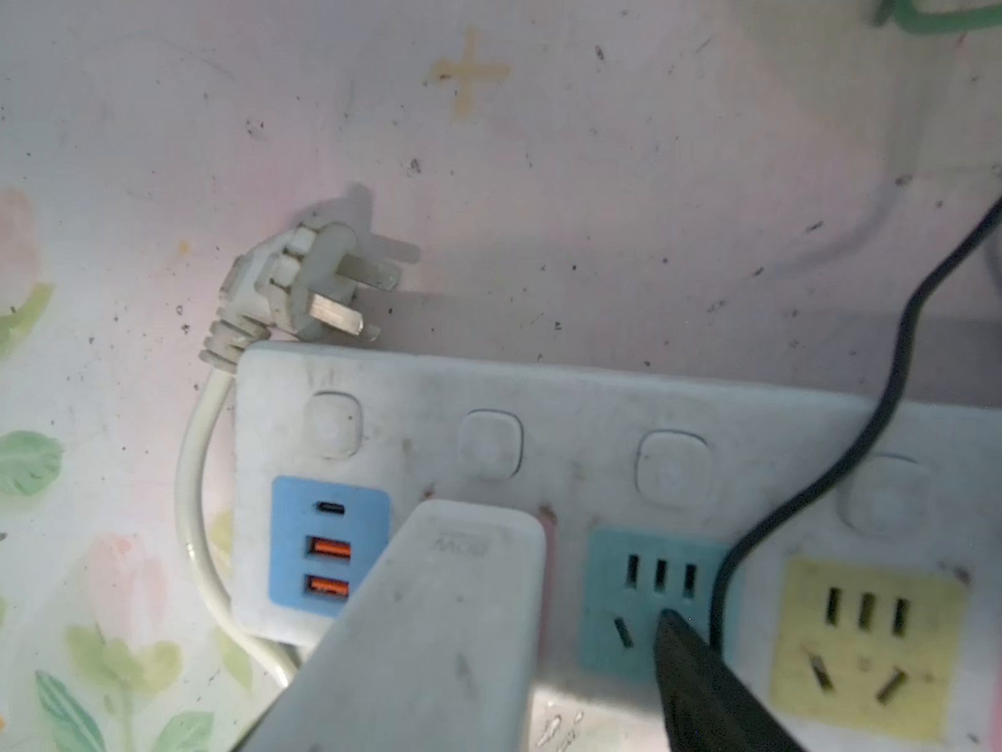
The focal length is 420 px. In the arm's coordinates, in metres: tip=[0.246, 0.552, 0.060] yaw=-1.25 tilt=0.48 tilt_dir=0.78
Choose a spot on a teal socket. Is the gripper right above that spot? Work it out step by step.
Teal socket: pixel (610, 586)
Going straight down, the gripper lands at: (531, 558)
Offset right in the image ≈ 0.023 m
Offset up in the image ≈ 0.007 m (as if seen from straight overhead; perspective puts the point's pixel below the landing spot)
Image right, in the arm's axes = (cos(yaw), sin(yaw)) = (cos(-1.25), sin(-1.25)) = (0.315, -0.949)
Image up, in the arm's axes = (-sin(yaw), cos(yaw)) = (0.949, 0.315)
Move = offset right × image right + offset up × image up = 0.023 × (0.315, -0.949) + 0.007 × (0.949, 0.315) = (0.014, -0.020) m
New position = tip + move = (0.246, 0.552) + (0.014, -0.020) = (0.260, 0.532) m
Length of the move = √(0.014² + (-0.020)²) = 0.024 m
Lined up (within 0.02 m)? 0.024 ≥ 0.02, so no
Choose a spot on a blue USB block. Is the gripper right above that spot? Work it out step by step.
Blue USB block: pixel (328, 547)
Going straight down, the gripper lands at: (531, 558)
Offset right in the image ≈ -0.050 m
Offset up in the image ≈ 0.010 m
Image right, in the arm's axes = (cos(yaw), sin(yaw)) = (cos(-1.25), sin(-1.25)) = (0.315, -0.949)
Image up, in the arm's axes = (-sin(yaw), cos(yaw)) = (0.949, 0.315)
Move = offset right × image right + offset up × image up = -0.050 × (0.315, -0.949) + 0.010 × (0.949, 0.315) = (-0.006, 0.051) m
New position = tip + move = (0.246, 0.552) + (-0.006, 0.051) = (0.240, 0.603) m
Length of the move = √((-0.006)² + 0.051²) = 0.051 m
Lined up (within 0.02 m)? 0.051 ≥ 0.02, so no
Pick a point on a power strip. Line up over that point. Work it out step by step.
Power strip: pixel (740, 423)
Going straight down, the gripper lands at: (531, 558)
Offset right in the image ≈ 0.051 m
Offset up in the image ≈ 0.044 m
Image right, in the arm's axes = (cos(yaw), sin(yaw)) = (cos(-1.25), sin(-1.25)) = (0.315, -0.949)
Image up, in the arm's axes = (-sin(yaw), cos(yaw)) = (0.949, 0.315)
Move = offset right × image right + offset up × image up = 0.051 × (0.315, -0.949) + 0.044 × (0.949, 0.315) = (0.058, -0.035) m
New position = tip + move = (0.246, 0.552) + (0.058, -0.035) = (0.304, 0.517) m
Length of the move = √(0.058² + (-0.035)²) = 0.068 m
Already lined up (within 0.02 m)? 0.068 ≥ 0.02, so no
